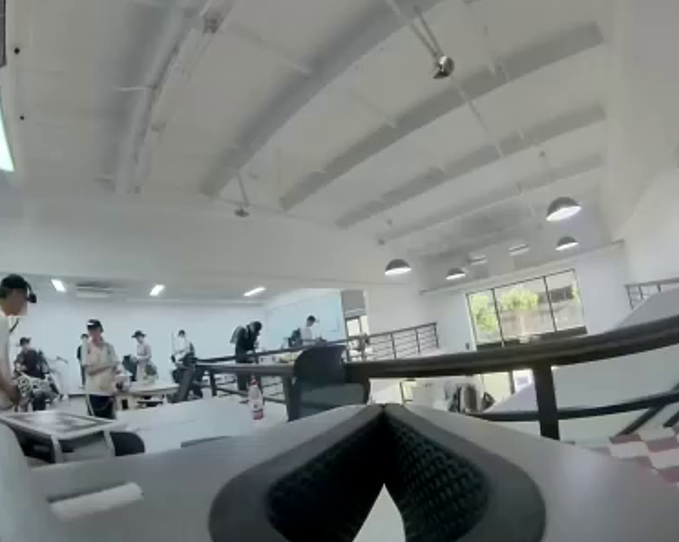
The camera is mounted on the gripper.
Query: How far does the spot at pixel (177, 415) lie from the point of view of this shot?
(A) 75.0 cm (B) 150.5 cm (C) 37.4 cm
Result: B
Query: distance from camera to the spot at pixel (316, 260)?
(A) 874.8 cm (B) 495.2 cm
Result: B
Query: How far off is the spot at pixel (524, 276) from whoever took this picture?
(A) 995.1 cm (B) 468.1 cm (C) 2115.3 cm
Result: B
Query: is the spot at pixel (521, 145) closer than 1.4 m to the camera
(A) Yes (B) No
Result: B
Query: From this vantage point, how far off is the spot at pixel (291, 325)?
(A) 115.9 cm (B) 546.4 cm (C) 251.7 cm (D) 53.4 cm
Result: B
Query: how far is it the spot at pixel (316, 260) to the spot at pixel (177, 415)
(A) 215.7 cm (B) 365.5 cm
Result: B
